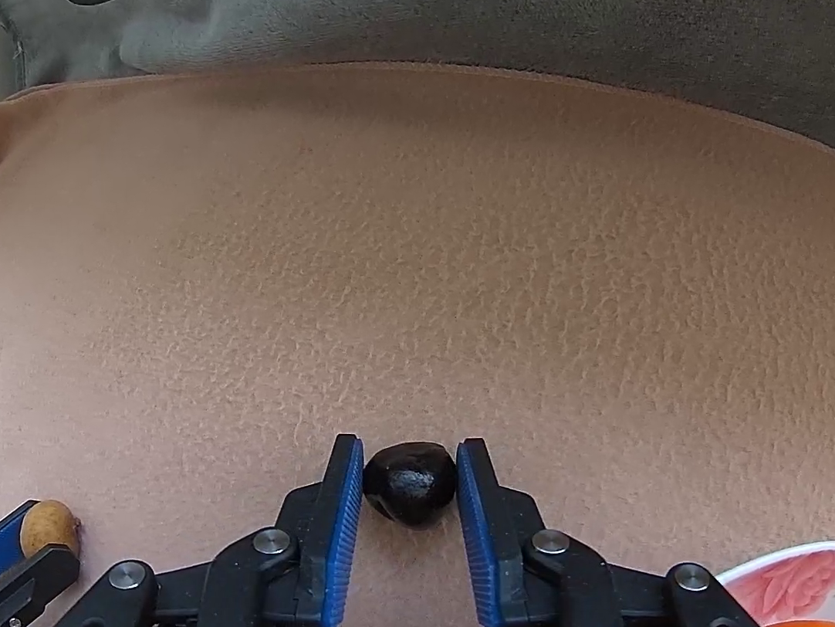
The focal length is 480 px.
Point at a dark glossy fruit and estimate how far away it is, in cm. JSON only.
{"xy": [409, 482], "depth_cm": 11.8}
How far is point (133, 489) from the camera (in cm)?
14.9
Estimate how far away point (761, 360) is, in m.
0.12
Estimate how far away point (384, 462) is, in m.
0.12
